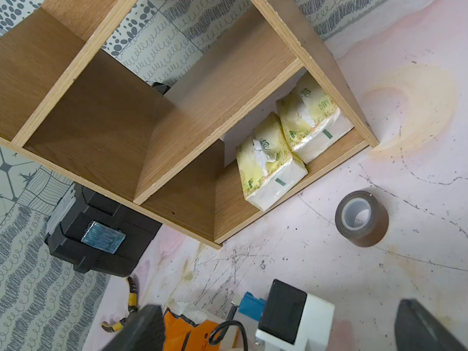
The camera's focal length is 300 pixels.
**To grab the cream-and-orange plastic-wrapped tissue pack at 314,123, do I steer left or right? Tell me briefly.**
Right, judging by the image.

**To grab the grey tape roll at 362,223, do I steer left or right? Tell me briefly.**
Right, judging by the image.

**Would a 9 centimetres advance of the TCP along its approach vector fall short of the grey tape roll at 362,223? (yes/no)**
yes

**what depth is the cream-and-orange plastic-wrapped tissue pack at 314,123 at
Answer in a sentence.**
It's about 41.6 centimetres away.

